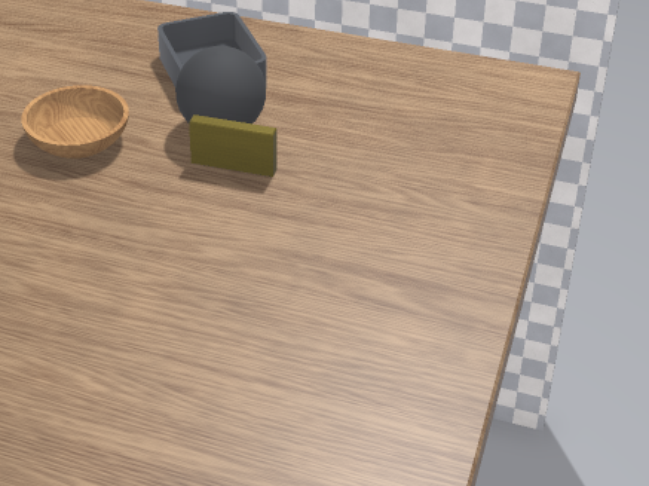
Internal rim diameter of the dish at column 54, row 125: 7.1 cm
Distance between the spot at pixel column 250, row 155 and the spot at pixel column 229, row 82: 5.4 cm
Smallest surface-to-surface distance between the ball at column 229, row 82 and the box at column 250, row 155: 0.5 cm
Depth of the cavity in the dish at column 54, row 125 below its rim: 1.9 cm
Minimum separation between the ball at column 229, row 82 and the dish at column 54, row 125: 3.6 cm
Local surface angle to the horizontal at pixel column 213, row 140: 90°
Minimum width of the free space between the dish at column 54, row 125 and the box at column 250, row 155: 5.2 cm
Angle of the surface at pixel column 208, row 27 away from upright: 0°
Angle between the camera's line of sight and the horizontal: 40°
